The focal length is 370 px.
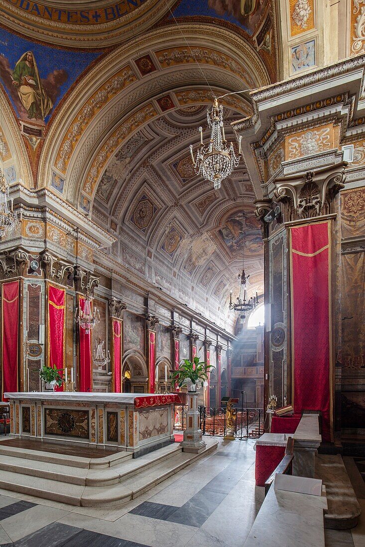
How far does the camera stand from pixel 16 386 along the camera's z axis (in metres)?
9.37

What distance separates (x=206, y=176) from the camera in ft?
22.1

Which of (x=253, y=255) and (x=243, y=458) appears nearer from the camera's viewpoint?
(x=243, y=458)

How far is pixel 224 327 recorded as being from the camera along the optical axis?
2912 centimetres

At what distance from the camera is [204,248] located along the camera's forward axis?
20734 millimetres

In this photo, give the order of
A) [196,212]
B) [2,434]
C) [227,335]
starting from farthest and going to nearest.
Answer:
[227,335]
[196,212]
[2,434]

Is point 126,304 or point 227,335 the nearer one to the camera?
point 126,304

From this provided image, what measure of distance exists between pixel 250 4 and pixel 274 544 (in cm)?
895

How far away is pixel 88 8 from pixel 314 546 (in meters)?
11.4

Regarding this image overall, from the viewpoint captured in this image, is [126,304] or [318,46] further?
[126,304]

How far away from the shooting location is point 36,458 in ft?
19.6

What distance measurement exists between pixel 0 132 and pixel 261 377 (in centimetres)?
2635

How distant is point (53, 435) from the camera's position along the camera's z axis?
23.6 ft

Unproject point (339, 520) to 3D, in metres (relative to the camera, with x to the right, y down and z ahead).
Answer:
(1.29, 2.03, 3.02)

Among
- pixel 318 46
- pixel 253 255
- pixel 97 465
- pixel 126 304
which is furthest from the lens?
pixel 253 255

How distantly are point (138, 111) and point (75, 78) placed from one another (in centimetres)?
205

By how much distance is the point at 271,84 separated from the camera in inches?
268

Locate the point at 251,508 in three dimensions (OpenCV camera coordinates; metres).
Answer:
(0.81, 2.80, 4.38)

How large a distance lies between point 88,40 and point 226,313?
22749mm

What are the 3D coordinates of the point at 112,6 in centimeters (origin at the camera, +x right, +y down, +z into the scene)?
(-174, -667, 921)

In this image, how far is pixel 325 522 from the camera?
305 centimetres

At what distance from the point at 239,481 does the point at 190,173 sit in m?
12.3

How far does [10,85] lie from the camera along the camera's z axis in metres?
9.96
